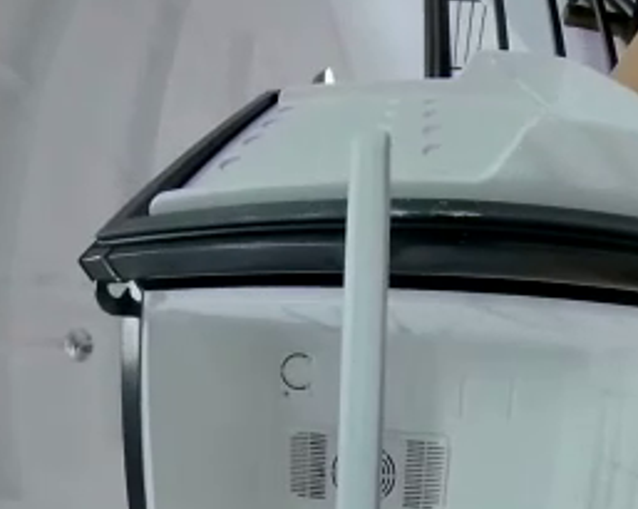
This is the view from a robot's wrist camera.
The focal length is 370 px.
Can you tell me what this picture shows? A close view of a pale, glossy appliance-like object with a thick dark band across it, a light upright bar in front, and a greyish surface on the left.
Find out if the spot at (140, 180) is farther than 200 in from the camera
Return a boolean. False
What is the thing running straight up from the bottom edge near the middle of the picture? A pale, rounded bar
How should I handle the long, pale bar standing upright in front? Grip it gently around its shaft and avoid knocking it against the glossy surface behind.
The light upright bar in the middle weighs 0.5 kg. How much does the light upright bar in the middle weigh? It weighs 0.5 kg.
